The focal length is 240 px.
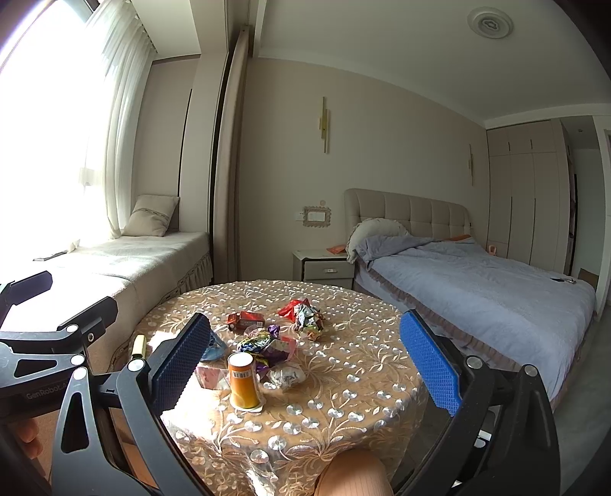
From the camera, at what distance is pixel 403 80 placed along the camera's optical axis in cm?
216.2

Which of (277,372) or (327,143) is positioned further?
(327,143)

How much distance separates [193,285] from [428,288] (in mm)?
1278

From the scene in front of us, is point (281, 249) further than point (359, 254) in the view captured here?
Yes

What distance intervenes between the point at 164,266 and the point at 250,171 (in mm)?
1522

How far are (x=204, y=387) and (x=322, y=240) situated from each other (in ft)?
6.830

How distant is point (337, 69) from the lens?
2.030 m

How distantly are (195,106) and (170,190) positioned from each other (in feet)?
2.363

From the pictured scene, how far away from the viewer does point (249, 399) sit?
0.299m

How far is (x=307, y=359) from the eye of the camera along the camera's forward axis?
45.1cm

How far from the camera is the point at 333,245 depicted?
2.366 meters

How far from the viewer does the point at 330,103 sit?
6.873ft

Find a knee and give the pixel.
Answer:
(354, 475)

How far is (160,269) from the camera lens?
717 mm

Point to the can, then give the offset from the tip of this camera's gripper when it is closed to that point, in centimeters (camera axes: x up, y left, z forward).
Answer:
[243,381], offset (-15.0, 8.9, 16.3)

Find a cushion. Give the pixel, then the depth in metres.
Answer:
(151, 216), 1.414 metres

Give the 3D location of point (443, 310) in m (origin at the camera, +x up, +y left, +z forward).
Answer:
(-0.301, -0.706, 1.025)

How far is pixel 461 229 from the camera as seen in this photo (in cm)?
256.6

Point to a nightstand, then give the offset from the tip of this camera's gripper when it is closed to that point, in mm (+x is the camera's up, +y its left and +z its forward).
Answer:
(325, 267), offset (-96, -169, 1820)

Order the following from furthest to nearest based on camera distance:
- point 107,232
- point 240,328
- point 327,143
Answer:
point 327,143 → point 107,232 → point 240,328

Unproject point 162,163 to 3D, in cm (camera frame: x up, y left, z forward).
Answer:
(70.6, 114.6, 154.8)
